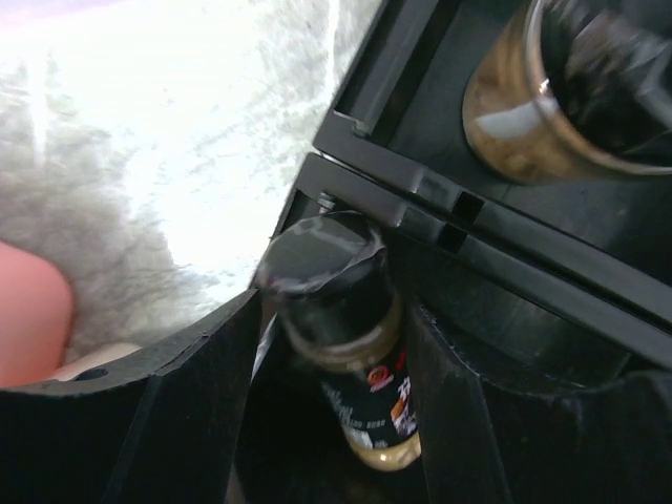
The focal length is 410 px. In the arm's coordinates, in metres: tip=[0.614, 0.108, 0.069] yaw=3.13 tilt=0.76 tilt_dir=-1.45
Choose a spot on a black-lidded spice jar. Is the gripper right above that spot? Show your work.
Black-lidded spice jar: at (322, 270)
Spot straight below the gripper: (329, 301)
Offset right in the image: about 0.003 m
Offset up in the image: about 0.017 m
Image right, in the arm's axes = (cos(yaw), sin(yaw)) = (cos(3.13), sin(3.13)) = (-1.000, 0.012)
Image up, in the arm's axes = (-sin(yaw), cos(yaw)) = (-0.012, -1.000)
Move = offset right * image right + offset up * image up = 0.003 * (-1.000, 0.012) + 0.017 * (-0.012, -1.000) = (-0.003, -0.017) m
Goal = tip + move = (0.614, 0.108) + (-0.003, -0.017) = (0.611, 0.091) m
Length of the move = sqrt((-0.003)^2 + (-0.017)^2) = 0.017 m
Lined up (within 0.02 m)? 0.017 < 0.02, so yes
